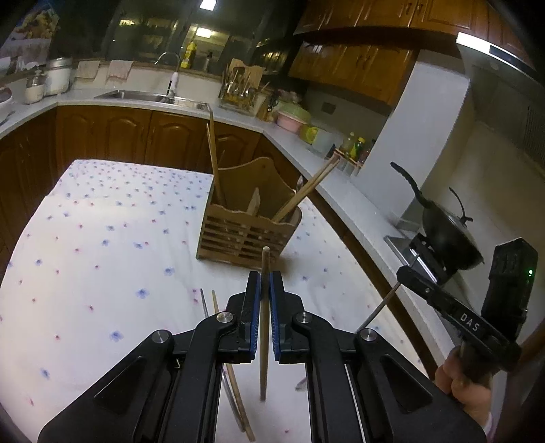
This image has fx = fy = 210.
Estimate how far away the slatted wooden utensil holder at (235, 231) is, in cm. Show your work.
Actual span ≈ 18.8 cm
Opposite edges: (243, 266), (262, 157)
Apparent span = √((262 − 243)² + (266 − 157)²) = 111 px
Depth = focal length × actual span ÷ apparent span = 210 × 18.8 ÷ 111 = 35.6 cm
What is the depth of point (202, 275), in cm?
32.7
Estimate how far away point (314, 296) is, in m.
0.376
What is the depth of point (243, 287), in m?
0.339
